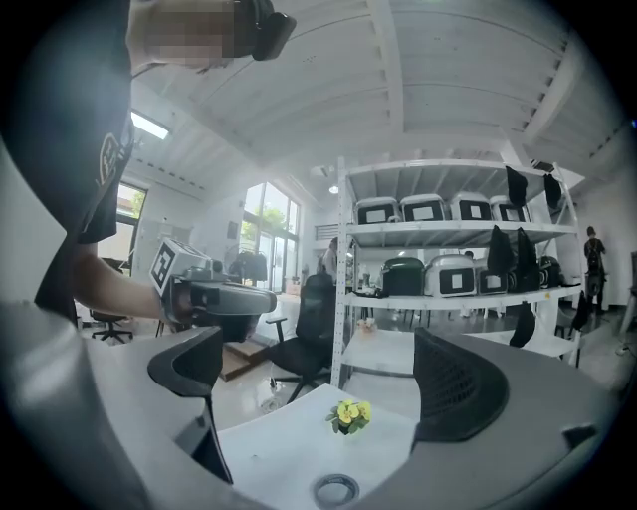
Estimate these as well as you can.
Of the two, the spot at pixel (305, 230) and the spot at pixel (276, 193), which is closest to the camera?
The spot at pixel (276, 193) is closer.
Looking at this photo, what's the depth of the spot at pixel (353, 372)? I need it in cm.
It's about 129 centimetres away.
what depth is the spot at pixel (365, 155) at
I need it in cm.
About 159 centimetres.
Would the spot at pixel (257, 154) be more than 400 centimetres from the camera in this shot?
No.
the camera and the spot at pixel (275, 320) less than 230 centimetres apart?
Yes.
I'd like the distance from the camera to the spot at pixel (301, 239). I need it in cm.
Roughly 639 centimetres.
